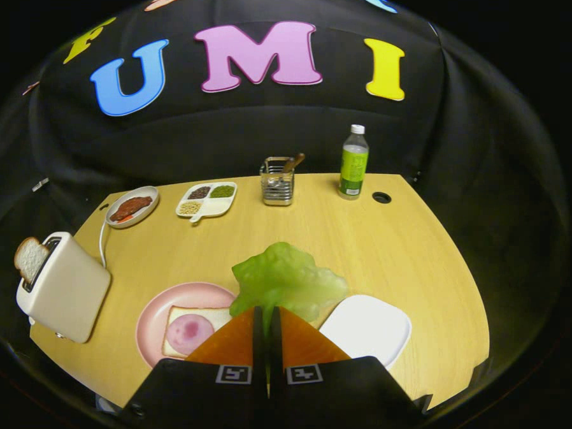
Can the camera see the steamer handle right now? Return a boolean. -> false
What is the distance between the camera and the green-labelled bottle? In inches, please. -> 17.2
Where in the image do you see the metal utensil holder, and how far from the camera (in inches)? -> column 277, row 180, 18.7 in
Locate the pink plate with one point. -> column 151, row 319
At which pixel can you see a white tray, and how far away, in inches? -> column 369, row 327, 9.9 in
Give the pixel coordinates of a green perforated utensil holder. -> green perforated utensil holder not found
